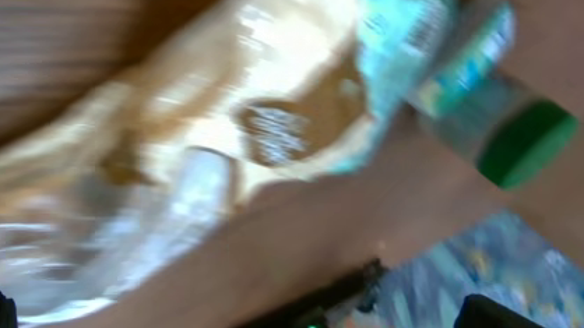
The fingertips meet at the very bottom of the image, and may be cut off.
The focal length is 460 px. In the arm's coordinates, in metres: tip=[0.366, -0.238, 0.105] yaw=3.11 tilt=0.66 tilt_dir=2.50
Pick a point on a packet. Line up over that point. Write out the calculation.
Packet: pixel (254, 105)
Where the gripper would land: (59, 50)
Error right in the picture ≈ 0.054 m
Error up in the picture ≈ -0.016 m
Picture right, in the arm's axes = (cos(yaw), sin(yaw)) = (cos(3.11), sin(3.11)) = (-1.000, 0.032)
Picture up, in the arm's axes = (-sin(yaw), cos(yaw)) = (-0.032, -1.000)
Move = error right · picture right + error up · picture up = 0.054 · (-1.000, 0.032) + (-0.016) · (-0.032, -1.000) = (-0.053, 0.018) m
Target = tip + move = (0.366, -0.238) + (-0.053, 0.018) = (0.313, -0.220) m
Length of the move = √((-0.053)² + 0.018²) = 0.056 m
Lined up before moving (within 0.02 m)? 0.056 ≥ 0.02, so no
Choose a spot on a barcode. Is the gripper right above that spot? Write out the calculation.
Barcode: pixel (422, 35)
Where the gripper would land: (59, 50)
Error right in the picture ≈ 0.180 m
Error up in the picture ≈ -0.039 m (as if seen from straight overhead; perspective puts the point's pixel above the landing spot)
Picture right, in the arm's axes = (cos(yaw), sin(yaw)) = (cos(3.11), sin(3.11)) = (-1.000, 0.032)
Picture up, in the arm's axes = (-sin(yaw), cos(yaw)) = (-0.032, -1.000)
Move = error right · picture right + error up · picture up = 0.180 · (-1.000, 0.032) + (-0.039) · (-0.032, -1.000) = (-0.179, 0.045) m
Target = tip + move = (0.366, -0.238) + (-0.179, 0.045) = (0.187, -0.193) m
Length of the move = √((-0.179)² + 0.045²) = 0.185 m
Lined up (within 0.02 m)? 0.185 ≥ 0.02, so no
